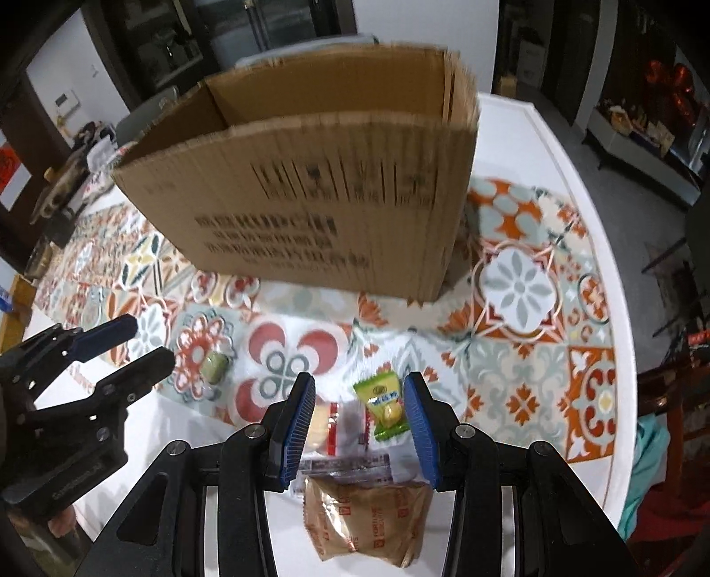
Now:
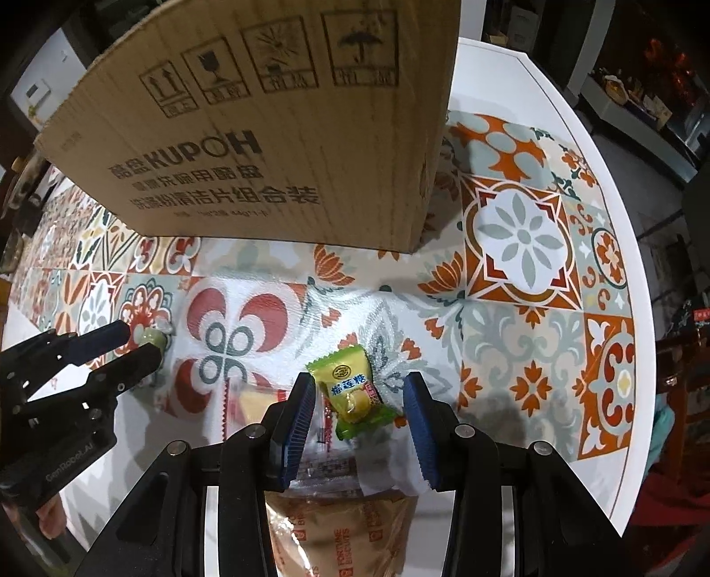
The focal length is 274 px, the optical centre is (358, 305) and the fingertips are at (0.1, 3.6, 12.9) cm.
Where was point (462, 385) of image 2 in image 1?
[468, 401]
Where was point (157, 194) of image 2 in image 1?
[234, 244]
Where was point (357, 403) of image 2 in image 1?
[391, 412]
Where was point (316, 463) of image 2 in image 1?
[358, 458]
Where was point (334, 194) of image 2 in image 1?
[382, 263]
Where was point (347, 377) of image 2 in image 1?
[384, 393]
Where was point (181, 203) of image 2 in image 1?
[254, 253]
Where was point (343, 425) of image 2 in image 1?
[380, 429]
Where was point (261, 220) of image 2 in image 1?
[320, 274]
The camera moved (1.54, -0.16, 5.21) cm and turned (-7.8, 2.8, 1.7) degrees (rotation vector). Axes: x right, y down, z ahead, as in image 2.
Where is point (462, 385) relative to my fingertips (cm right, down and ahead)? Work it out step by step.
In image 1: (468, 401)
Lens distortion: too large to triangulate
Depth ≈ 13.6 cm
Right of the camera ≈ 5.6 cm
Down from the camera ≈ 4.3 cm
Offset = (right, down, depth) - fingertips = (5.6, 4.3, 13.6) - (0.1, 3.6, 12.9) = (5.5, 0.7, 0.7) cm
Would the fingertips close on that exact spot? no
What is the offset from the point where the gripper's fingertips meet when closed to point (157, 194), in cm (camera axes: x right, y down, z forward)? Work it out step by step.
In image 1: (234, 244)
Lens distortion: too large to triangulate
Depth ≈ 11.6 cm
Right of the camera ≈ -11.6 cm
Down from the camera ≈ -6.4 cm
Offset = (right, down, depth) - fingertips = (-11.6, -6.4, 11.6) - (0.1, 3.6, 12.9) = (-11.7, -10.0, -1.3) cm
Would the fingertips close on that exact spot? no
